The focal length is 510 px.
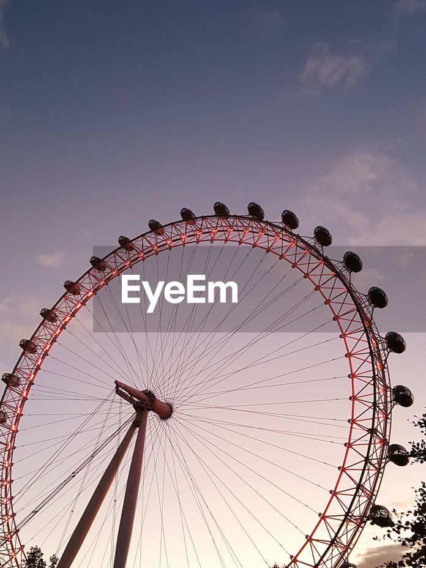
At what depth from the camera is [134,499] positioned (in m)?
31.7

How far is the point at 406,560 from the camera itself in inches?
591

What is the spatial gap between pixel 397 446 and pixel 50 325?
2892 cm

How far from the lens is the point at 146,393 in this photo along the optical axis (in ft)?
119

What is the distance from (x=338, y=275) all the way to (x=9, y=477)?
30587mm

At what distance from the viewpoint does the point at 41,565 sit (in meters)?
29.2

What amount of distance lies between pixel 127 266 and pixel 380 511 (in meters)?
25.9

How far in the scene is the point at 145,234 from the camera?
140ft

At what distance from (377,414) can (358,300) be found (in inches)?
296

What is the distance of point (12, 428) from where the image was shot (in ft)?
137

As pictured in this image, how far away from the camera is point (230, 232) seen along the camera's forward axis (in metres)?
40.5

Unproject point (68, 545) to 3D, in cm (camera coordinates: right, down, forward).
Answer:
(-941, 1705, 3240)

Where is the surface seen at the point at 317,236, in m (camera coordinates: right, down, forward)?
(7.51, -3.44, 37.37)

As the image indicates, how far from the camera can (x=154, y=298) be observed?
31852 mm

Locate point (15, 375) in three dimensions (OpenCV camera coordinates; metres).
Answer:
(-17.07, 7.90, 42.80)

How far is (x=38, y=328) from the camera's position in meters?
43.6

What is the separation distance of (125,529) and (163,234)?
22.4m
